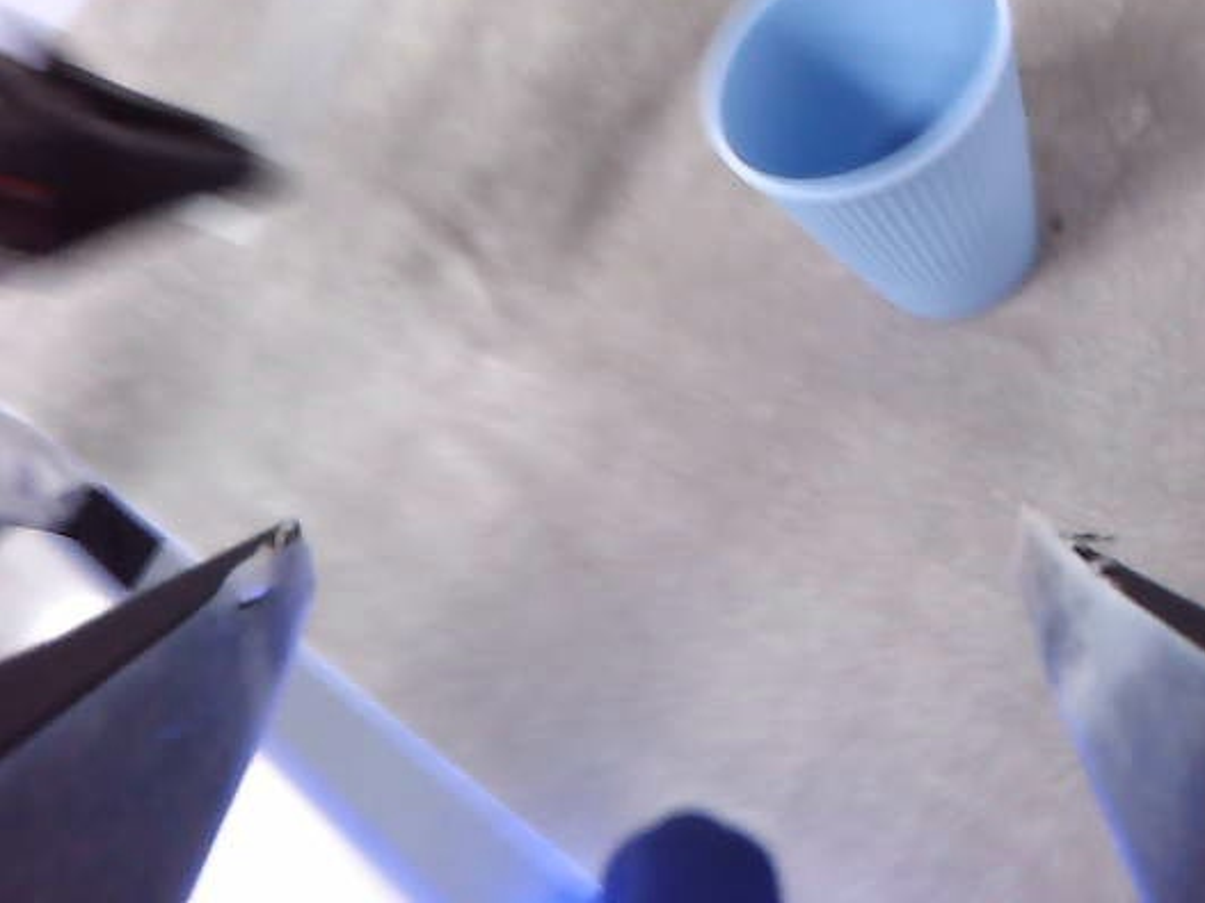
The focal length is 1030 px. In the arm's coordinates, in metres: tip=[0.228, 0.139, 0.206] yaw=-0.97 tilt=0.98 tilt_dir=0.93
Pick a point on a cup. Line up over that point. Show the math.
Cup: at (886, 115)
Going straight down, the gripper lands at: (975, 770)
Offset right in the picture: about 0.008 m, ignoring height (the point only appears left of the landing spot because of the viewpoint)
Offset up in the picture: about 0.194 m
Picture right, in the arm's axes = (cos(yaw), sin(yaw)) = (cos(-0.97), sin(-0.97)) = (0.565, -0.825)
Picture up, in the arm's axes = (-sin(yaw), cos(yaw)) = (0.825, 0.565)
Move = offset right * picture right + offset up * picture up = 0.008 * (0.565, -0.825) + 0.194 * (0.825, 0.565) = (0.165, 0.103) m
Goal = tip + move = (0.228, 0.139) + (0.165, 0.103) = (0.393, 0.242) m
Length of the move = sqrt(0.165^2 + 0.103^2) = 0.195 m
Lined up before the move (within 0.02 m)? 0.195 >= 0.02, so no
